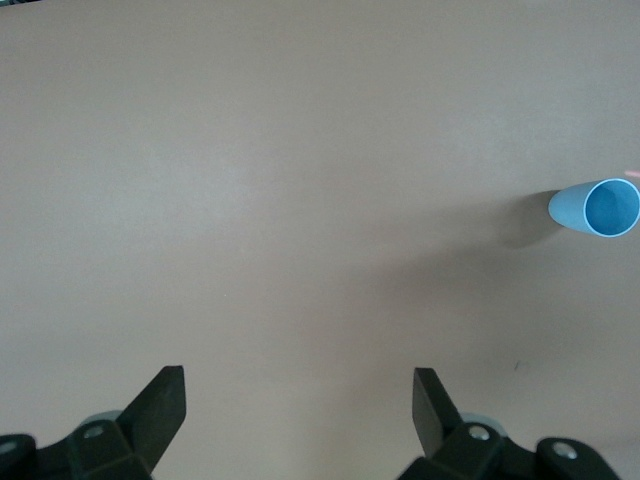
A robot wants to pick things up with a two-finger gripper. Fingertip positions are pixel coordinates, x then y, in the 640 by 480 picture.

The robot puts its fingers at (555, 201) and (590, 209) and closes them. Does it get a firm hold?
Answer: Yes

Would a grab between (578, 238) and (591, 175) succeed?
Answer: Yes

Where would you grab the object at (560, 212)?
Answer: [[575, 237], [586, 174]]

